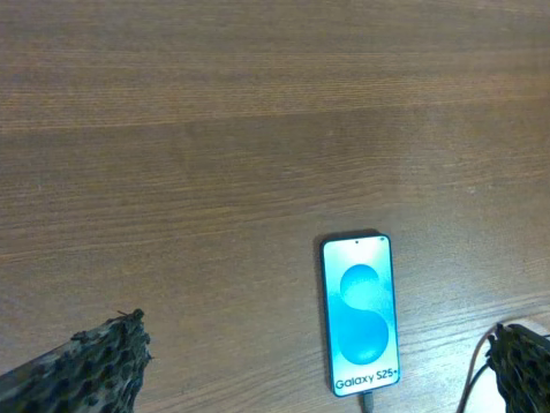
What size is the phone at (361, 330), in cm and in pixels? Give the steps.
Actual span: about 15.5 cm
Opposite edges: (355, 238), (366, 390)
Span in the image = sqrt((366 - 355)^2 + (390 - 238)^2) = 152 px
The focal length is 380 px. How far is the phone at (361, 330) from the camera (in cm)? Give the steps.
Distance from the camera = focal length * actual span / span in the image = 380 * 15.5 / 152 = 38.8 cm
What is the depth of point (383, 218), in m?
0.40
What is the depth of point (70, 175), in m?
0.31
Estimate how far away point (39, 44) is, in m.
0.30
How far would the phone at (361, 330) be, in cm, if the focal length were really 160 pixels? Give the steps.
Distance from the camera = focal length * actual span / span in the image = 160 * 15.5 / 152 = 16.3 cm
